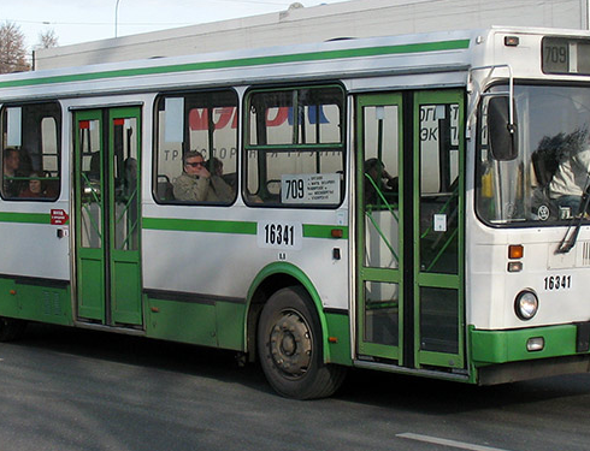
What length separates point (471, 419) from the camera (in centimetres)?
944

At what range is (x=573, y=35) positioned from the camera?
29.3ft

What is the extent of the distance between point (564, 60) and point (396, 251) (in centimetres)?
188

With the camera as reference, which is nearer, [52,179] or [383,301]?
[383,301]

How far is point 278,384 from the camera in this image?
10.4 metres

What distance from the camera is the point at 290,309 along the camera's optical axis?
10.2 metres

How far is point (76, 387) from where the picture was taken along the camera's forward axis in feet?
37.1

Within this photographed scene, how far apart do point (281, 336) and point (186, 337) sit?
136 cm

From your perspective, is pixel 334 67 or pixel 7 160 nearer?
pixel 334 67

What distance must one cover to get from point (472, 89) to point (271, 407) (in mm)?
3144

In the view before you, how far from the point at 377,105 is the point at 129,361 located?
482cm

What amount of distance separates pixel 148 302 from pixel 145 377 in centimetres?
70

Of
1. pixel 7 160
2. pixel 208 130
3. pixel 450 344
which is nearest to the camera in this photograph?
pixel 450 344

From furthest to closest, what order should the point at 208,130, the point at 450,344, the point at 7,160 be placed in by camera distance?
1. the point at 7,160
2. the point at 208,130
3. the point at 450,344

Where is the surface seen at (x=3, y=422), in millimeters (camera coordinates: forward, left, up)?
(9659, 2192, -1480)

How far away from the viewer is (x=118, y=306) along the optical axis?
12.3 m

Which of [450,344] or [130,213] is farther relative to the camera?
[130,213]

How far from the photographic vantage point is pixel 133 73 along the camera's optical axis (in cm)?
1200

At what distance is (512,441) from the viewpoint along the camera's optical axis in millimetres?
8546

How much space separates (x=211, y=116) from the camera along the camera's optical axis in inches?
436

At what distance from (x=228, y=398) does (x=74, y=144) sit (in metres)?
3.57

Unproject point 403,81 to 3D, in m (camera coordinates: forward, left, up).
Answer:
(9.21, -0.81, 1.08)

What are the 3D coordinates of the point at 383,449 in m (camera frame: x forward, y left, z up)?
(8.44, -0.60, -1.50)
